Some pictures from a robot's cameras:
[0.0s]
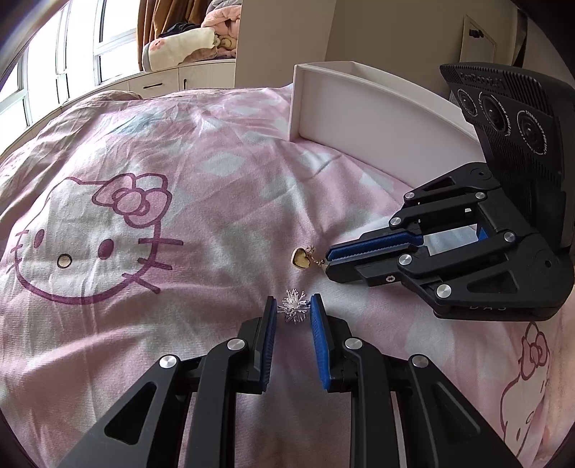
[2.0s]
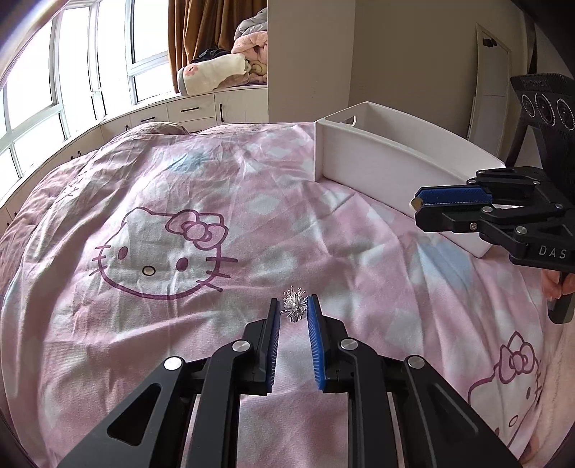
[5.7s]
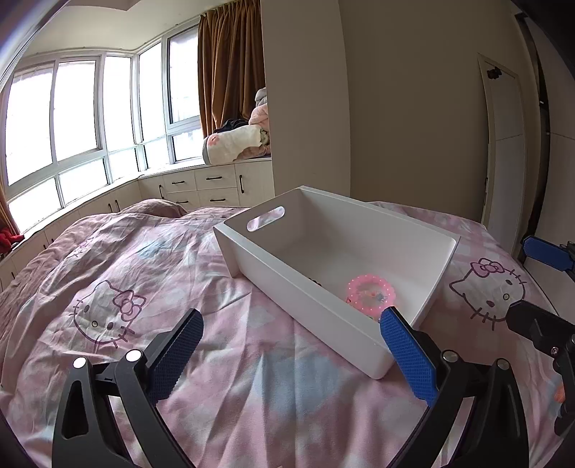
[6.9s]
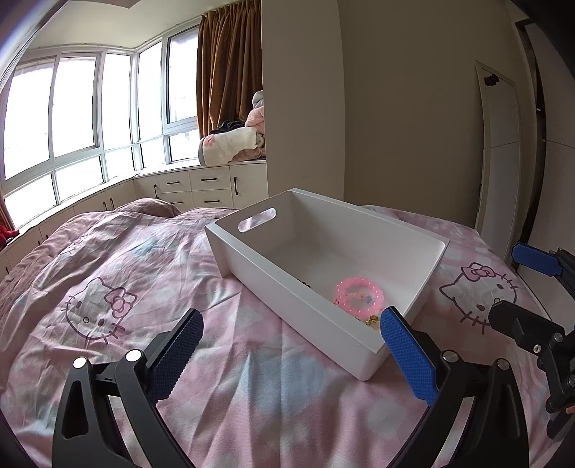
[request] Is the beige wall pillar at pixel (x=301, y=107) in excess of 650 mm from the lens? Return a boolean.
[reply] true
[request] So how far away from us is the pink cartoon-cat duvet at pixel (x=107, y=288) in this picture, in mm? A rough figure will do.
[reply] 297
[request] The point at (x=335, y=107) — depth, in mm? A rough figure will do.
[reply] 830
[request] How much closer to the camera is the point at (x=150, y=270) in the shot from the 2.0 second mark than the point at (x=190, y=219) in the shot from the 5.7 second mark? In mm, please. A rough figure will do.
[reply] 381
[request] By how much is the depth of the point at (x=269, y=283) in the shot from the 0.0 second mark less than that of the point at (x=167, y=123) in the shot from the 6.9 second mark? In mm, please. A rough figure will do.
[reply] 1744
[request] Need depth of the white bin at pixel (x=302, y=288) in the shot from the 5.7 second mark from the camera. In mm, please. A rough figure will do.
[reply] 187
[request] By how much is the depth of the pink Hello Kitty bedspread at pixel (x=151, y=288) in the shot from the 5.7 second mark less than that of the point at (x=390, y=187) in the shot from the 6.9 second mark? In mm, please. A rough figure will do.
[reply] 724
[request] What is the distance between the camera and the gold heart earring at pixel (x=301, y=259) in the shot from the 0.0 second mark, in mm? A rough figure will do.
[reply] 136
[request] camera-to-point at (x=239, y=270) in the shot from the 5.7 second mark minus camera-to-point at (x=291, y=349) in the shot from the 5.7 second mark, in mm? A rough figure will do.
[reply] 144
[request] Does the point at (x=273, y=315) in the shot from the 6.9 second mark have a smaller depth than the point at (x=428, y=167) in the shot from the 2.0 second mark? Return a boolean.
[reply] false
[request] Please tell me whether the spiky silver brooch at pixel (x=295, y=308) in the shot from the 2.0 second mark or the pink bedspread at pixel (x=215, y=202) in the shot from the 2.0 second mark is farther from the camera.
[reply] pink bedspread
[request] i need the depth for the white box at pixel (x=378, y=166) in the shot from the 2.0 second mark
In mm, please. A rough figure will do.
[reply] 258
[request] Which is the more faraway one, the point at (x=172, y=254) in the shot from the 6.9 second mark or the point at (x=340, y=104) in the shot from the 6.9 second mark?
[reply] point at (x=340, y=104) in the shot from the 6.9 second mark
